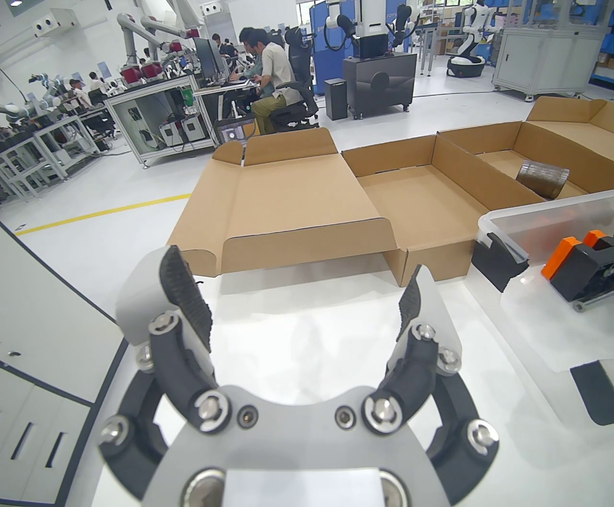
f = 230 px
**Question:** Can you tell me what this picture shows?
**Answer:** A two-fingered gripper is held over a white surface with open cardboard boxes and a clear plastic container, in a bright robotics workshop where people are working in the background.

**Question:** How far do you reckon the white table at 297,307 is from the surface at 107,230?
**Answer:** 2.46 m

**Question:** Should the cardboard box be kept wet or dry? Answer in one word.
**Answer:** Dry

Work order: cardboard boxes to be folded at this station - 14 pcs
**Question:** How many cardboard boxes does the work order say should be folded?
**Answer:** The work order calls for 14 pcs to be folded.

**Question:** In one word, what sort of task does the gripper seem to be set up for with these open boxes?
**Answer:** Packing

